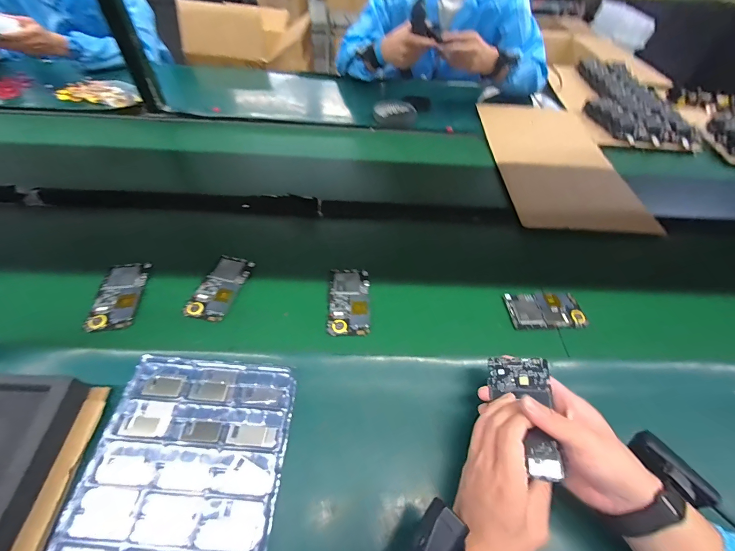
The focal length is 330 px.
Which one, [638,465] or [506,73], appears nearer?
[638,465]

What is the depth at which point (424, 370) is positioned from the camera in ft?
1.471

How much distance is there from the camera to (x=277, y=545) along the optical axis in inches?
13.40

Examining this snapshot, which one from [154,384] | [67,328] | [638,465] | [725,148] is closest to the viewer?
[638,465]

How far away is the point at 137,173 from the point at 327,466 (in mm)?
799

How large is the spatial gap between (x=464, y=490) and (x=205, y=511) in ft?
0.893

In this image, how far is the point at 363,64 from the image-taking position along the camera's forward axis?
995mm

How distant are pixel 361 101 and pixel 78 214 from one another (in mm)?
872

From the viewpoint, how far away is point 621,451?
0.313 m

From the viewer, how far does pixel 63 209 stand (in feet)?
2.084

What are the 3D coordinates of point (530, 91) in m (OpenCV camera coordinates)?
(0.512, -0.577, 1.030)

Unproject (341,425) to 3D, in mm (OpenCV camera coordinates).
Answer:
(-33, 192, 422)

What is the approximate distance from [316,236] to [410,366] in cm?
34.0

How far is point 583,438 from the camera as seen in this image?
1.023 feet

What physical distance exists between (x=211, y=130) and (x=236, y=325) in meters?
0.612

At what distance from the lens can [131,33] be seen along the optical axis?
0.724 metres

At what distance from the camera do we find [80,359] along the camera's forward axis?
432 millimetres

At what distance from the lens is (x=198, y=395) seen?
0.419 metres

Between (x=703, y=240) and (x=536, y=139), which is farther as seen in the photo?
(x=536, y=139)

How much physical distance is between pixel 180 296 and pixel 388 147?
24.76 inches

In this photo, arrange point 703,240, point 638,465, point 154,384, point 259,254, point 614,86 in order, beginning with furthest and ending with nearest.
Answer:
point 614,86 → point 703,240 → point 259,254 → point 154,384 → point 638,465

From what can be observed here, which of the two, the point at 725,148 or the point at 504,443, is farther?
the point at 725,148

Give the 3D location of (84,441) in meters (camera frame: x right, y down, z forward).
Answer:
(-0.326, 0.191, 0.378)
